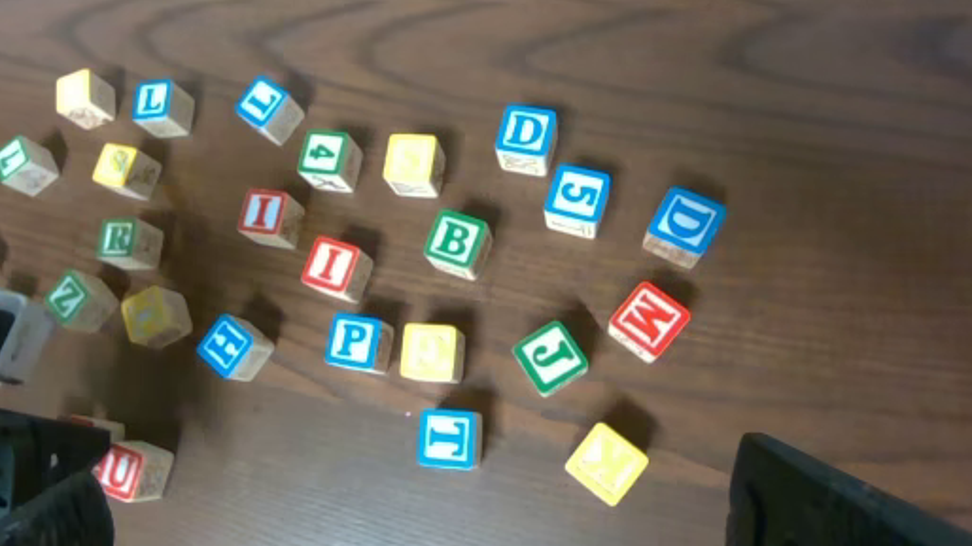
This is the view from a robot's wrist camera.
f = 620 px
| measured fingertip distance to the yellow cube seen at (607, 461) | 9.6 inches |
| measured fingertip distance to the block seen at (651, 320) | 10.1 inches |
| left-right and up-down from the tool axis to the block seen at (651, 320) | right: 5.1 inches, down: 3.1 inches |
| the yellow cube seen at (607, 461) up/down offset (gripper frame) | down: 5.5 inches |
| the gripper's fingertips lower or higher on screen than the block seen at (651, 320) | lower |
